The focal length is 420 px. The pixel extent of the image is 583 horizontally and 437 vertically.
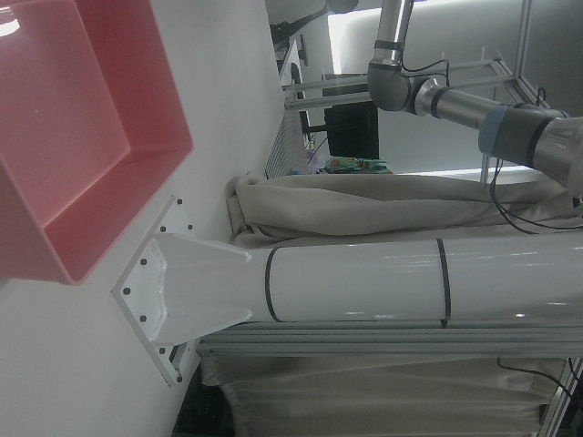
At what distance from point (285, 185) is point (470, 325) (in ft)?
1.812

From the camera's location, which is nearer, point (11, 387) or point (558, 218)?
point (11, 387)

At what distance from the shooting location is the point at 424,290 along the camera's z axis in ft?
1.977

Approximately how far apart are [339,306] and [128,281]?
31.1 centimetres

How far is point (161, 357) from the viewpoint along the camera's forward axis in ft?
2.236

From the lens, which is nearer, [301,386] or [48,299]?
[48,299]

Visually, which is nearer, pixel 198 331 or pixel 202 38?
pixel 198 331

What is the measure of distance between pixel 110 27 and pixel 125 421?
0.543 metres

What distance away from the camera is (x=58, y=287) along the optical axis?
49.1cm

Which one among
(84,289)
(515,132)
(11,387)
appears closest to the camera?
(11,387)

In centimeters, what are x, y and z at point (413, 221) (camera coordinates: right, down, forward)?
(28.8, 1.2, 101.1)

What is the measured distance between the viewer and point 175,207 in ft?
2.472

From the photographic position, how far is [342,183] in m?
1.078

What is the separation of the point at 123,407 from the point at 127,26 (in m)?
0.522

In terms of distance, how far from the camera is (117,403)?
0.583 m

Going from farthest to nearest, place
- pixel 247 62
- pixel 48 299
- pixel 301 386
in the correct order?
pixel 301 386 > pixel 247 62 > pixel 48 299

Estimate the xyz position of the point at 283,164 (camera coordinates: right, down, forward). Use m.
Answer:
(-0.040, -0.213, 1.707)

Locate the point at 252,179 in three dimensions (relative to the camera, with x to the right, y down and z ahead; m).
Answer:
(-0.112, -0.101, 1.146)

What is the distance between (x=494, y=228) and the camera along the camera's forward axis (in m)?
0.990

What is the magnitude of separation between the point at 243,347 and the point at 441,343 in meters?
0.369

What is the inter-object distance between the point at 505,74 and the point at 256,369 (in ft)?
4.989

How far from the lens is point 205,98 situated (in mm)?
962

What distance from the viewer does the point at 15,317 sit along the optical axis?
42.9cm
